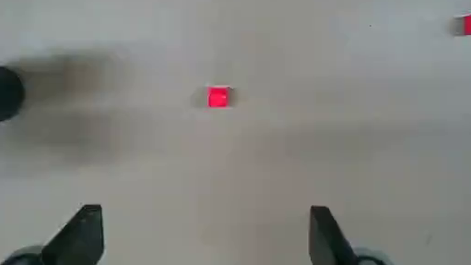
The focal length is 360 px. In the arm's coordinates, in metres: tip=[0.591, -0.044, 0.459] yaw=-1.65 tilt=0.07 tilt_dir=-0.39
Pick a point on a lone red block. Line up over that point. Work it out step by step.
Lone red block: at (219, 97)
Spot straight below the gripper: (221, 110)
Gap right in the picture ~ -0.002 m
Gap up in the picture ~ 0.024 m
Picture right, in the arm's axes = (cos(yaw), sin(yaw)) = (cos(-1.65), sin(-1.65)) = (-0.079, -0.997)
Picture up, in the arm's axes = (-sin(yaw), cos(yaw)) = (0.997, -0.079)
Move = gap right * picture right + gap up * picture up = -0.002 * (-0.079, -0.997) + 0.024 * (0.997, -0.079) = (0.024, 0.000) m
Target = tip + move = (0.591, -0.044) + (0.024, 0.000) = (0.615, -0.044) m
Length of the move = sqrt(0.024**2 + 0.000**2) = 0.024 m
Lined up before the move (within 0.02 m)? 0.024 >= 0.02, so no
